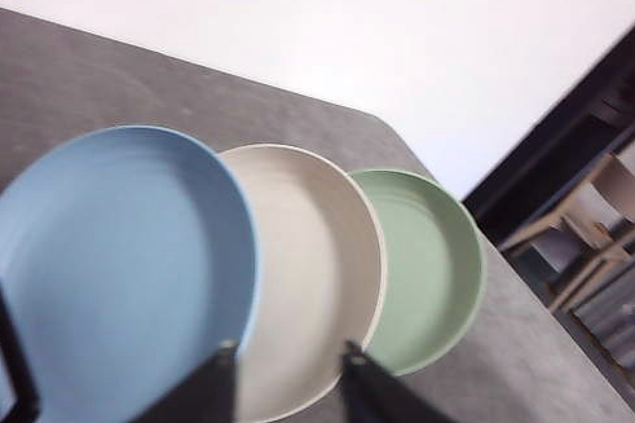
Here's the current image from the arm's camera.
Relative to the jaws, the side-to-side position of the blue plate located at [120, 242] is 4.0 inches left.
The distance separating the sage-green plate located at [431, 234] from the fingertips is 16.9 inches.
